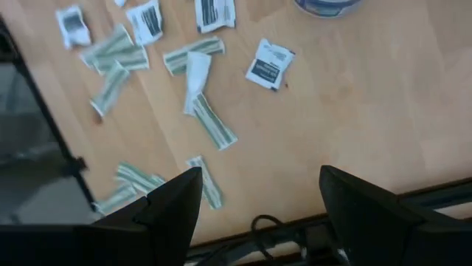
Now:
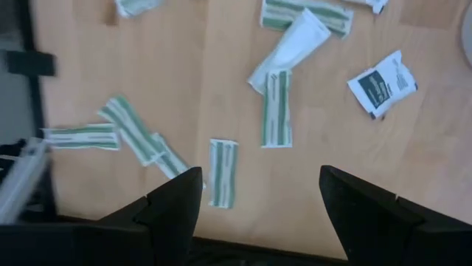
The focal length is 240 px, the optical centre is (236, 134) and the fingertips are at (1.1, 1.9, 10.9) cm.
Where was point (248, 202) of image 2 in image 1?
[235, 195]
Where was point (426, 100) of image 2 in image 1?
[306, 57]
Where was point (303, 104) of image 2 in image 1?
[226, 107]
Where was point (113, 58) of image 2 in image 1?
[109, 141]
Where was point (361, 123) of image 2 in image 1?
[272, 98]
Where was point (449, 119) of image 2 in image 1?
[333, 60]
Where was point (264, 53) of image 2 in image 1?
[183, 90]
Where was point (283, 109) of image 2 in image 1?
[215, 117]
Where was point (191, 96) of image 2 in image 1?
[159, 140]
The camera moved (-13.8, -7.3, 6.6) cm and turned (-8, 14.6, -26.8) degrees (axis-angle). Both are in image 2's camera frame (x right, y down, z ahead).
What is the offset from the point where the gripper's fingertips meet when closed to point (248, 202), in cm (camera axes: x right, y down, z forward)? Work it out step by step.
Match in image 1: (235, 195)
Lens distortion: small
Without the rotation = (235, 195) rotated by (8, -14.6, 26.8) degrees = (155, 142)
Disparity in x = 155 − 248 = -93 px
Pixels from centre = 155 − 236 = -81 px
Depth = (focal length × move right − pixels from centre × move ahead) / disparity = (240 × (-13.8) − (-81) × 6.6) / (-93) = (-3312 − (-534.6)) / (-93) = -2777.4 / (-93) = 29.9 cm
Right of the camera = (x − centre x) × depth / focal length = (248 − 236) × 29.9 / 240 = 1.5 cm
Down from the camera = (y − centre y) × depth / focal length = (202 − 134) × 29.9 / 240 = 8.5 cm
From the fingertips = (right, down, depth) − fingertips = (1.5, 8.5, 29.9) − (1.1, 1.9, 10.9) = (0.4, 6.6, 19.0) cm
Would closing now pinch that exact spot? no
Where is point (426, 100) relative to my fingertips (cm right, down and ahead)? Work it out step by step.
Match in image 1: (306, 57)
Lens distortion: small
Without the rotation = (306, 57) rotated by (8, -14.6, 26.8) degrees = (281, 51)
Disparity in x = 281 − 426 = -145 px
Pixels from centre = 281 − 236 = 45 px
Depth = (focal length × move right − pixels from centre × move ahead) / disparity = (240 × (-13.8) − 45 × 6.6) / (-145) = (-3312 − 297) / (-145) = -3609 / (-145) = 24.9 cm
Right of the camera ≈ 20.0 cm
Down from the camera ≈ -3.5 cm
From the fingertips = (right, down, depth) − fingertips = (20.0, -3.5, 24.9) − (1.1, 1.9, 10.9) = (18.9, -5.4, 14.0) cm
Would closing now pinch that exact spot? no
